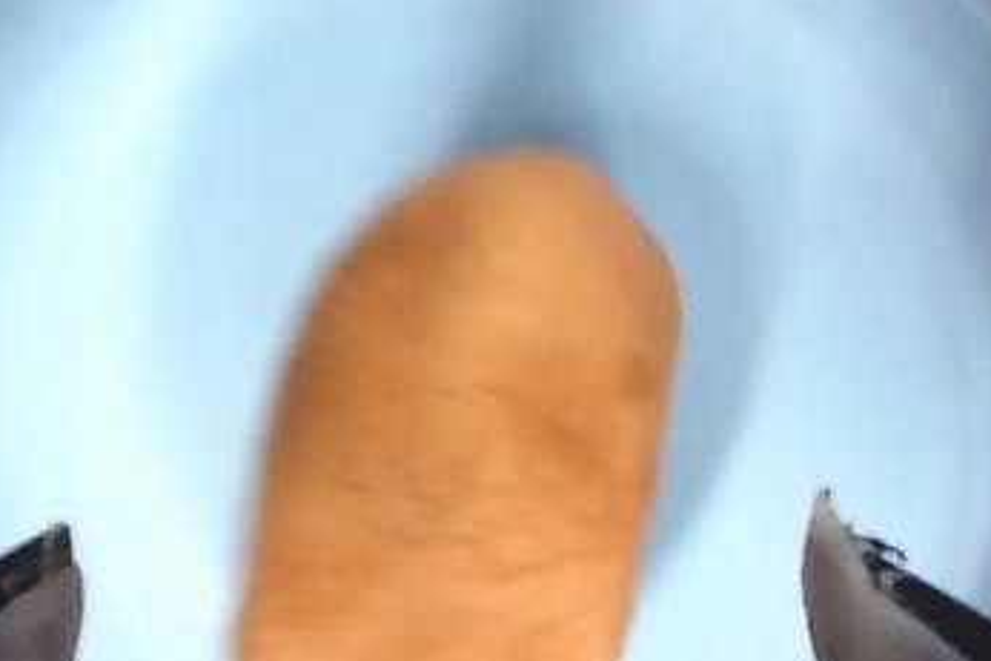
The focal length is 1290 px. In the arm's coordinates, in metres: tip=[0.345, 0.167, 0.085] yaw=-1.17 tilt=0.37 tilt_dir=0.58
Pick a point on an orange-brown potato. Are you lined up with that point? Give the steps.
Orange-brown potato: at (462, 482)
Where the gripper would land: (456, 533)
Offset right in the image ≈ 0.001 m
Offset up in the image ≈ 0.005 m
Image right, in the arm's axes = (cos(yaw), sin(yaw)) = (cos(-1.17), sin(-1.17)) = (0.390, -0.921)
Image up, in the arm's axes = (-sin(yaw), cos(yaw)) = (0.921, 0.390)
Move = offset right · image right + offset up · image up = 0.001 · (0.390, -0.921) + 0.005 · (0.921, 0.390) = (0.005, 0.001) m
New position = tip + move = (0.345, 0.167) + (0.005, 0.001) = (0.350, 0.168) m
Distance to move = √(0.005² + 0.001²) = 0.005 m
Lined up (within 0.02 m)? 0.005 < 0.02, so yes
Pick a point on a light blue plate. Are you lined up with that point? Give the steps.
Light blue plate: at (84, 58)
Where the gripper would land: (456, 533)
Offset right in the image ≈ -0.059 m
Offset up in the image ≈ 0.063 m
Image right, in the arm's axes = (cos(yaw), sin(yaw)) = (cos(-1.17), sin(-1.17)) = (0.390, -0.921)
Image up, in the arm's axes = (-sin(yaw), cos(yaw)) = (0.921, 0.390)
Move = offset right · image right + offset up · image up = -0.059 · (0.390, -0.921) + 0.063 · (0.921, 0.390) = (0.035, 0.079) m
New position = tip + move = (0.345, 0.167) + (0.035, 0.079) = (0.380, 0.246) m
Distance to move = √(0.035² + 0.079²) = 0.086 m
Lined up (within 0.02 m)? 0.086 ≥ 0.02, so no
